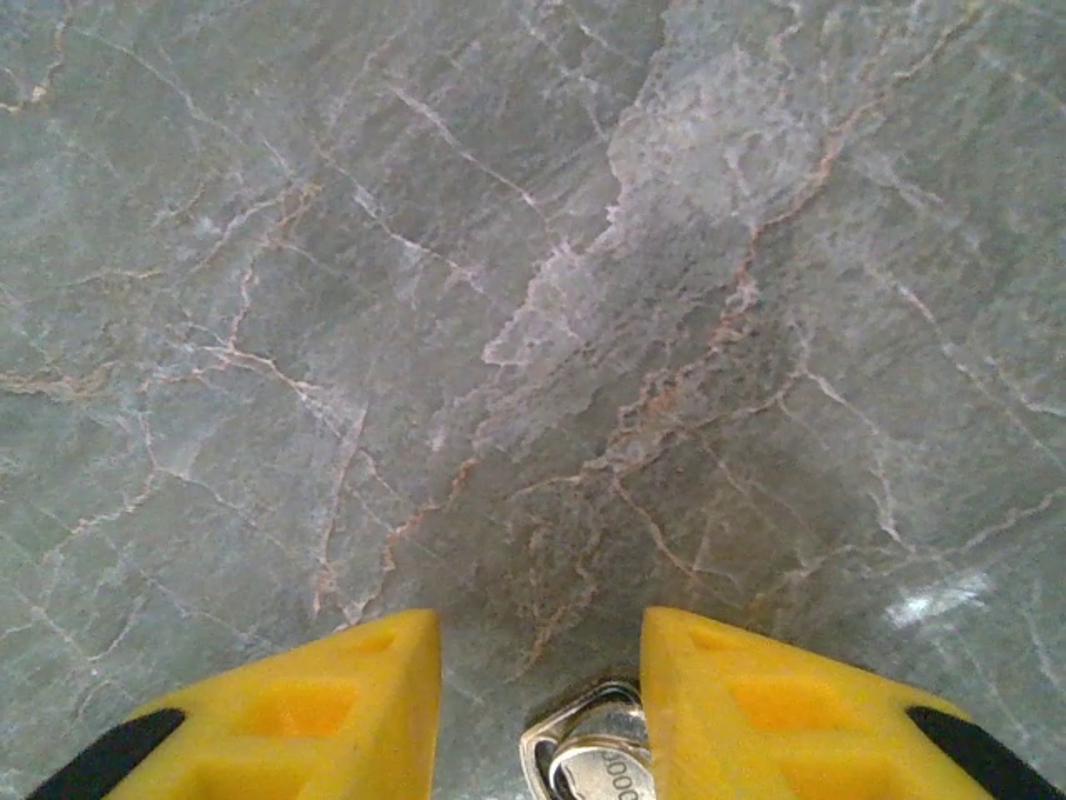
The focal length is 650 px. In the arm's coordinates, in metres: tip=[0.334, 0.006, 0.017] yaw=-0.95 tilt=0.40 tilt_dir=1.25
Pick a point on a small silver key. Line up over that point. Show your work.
Small silver key: pixel (587, 770)
Spot straight below the gripper: (548, 627)
Error right in the picture ≈ 0.005 m
Error up in the picture ≈ -0.023 m
Picture right, in the arm's axes = (cos(yaw), sin(yaw)) = (cos(-0.95), sin(-0.95)) = (0.582, -0.813)
Picture up, in the arm's axes = (-sin(yaw), cos(yaw)) = (0.813, 0.582)
Move = error right * picture right + error up * picture up = 0.005 * (0.582, -0.813) + (-0.023) * (0.813, 0.582) = (-0.016, -0.017) m
Target = tip + move = (0.334, 0.006) + (-0.016, -0.017) = (0.318, -0.011) m
Length of the move = sqrt((-0.016)^2 + (-0.017)^2) = 0.023 m
Lined up to begin with (within 0.02 m)? 0.023 >= 0.02, so no
